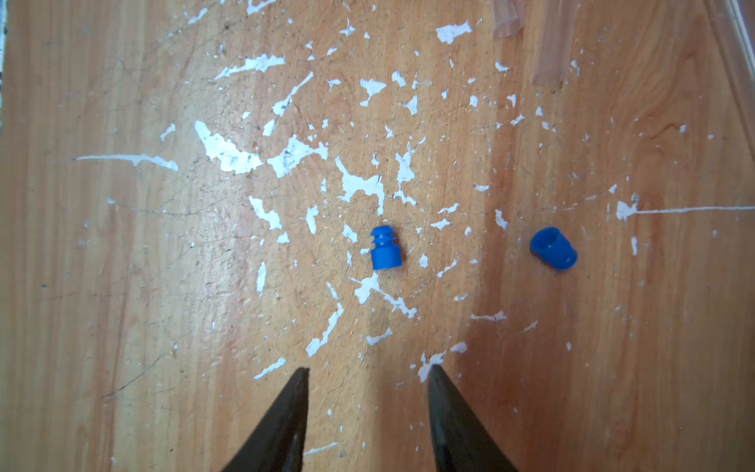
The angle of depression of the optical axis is 84 degrees.
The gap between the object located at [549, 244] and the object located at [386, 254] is 8 centimetres.
